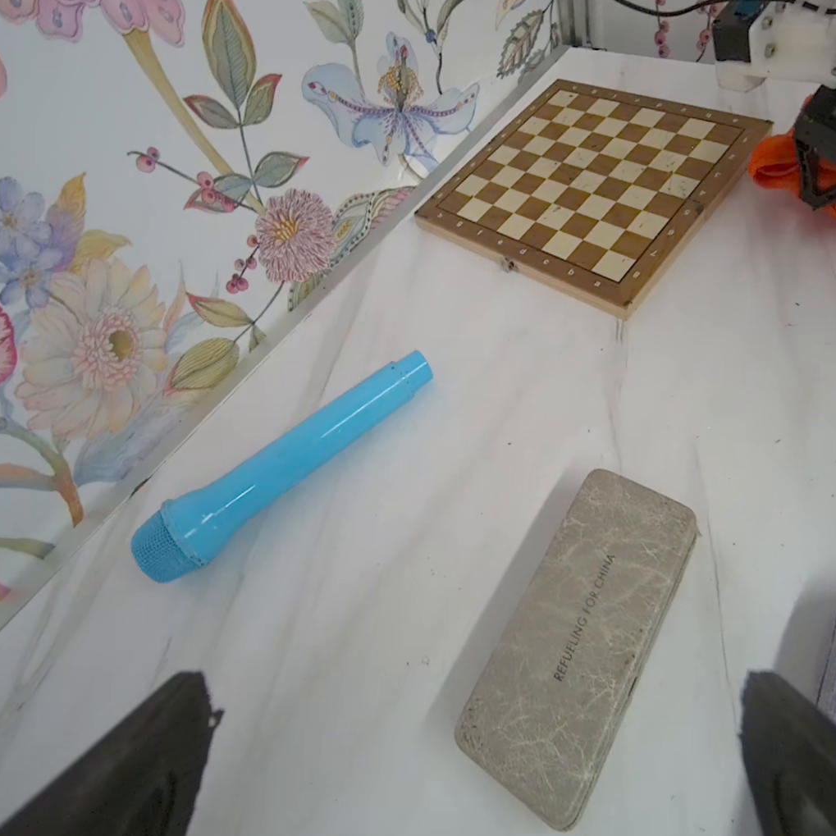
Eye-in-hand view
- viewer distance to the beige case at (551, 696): 270 millimetres
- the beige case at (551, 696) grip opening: 67 millimetres
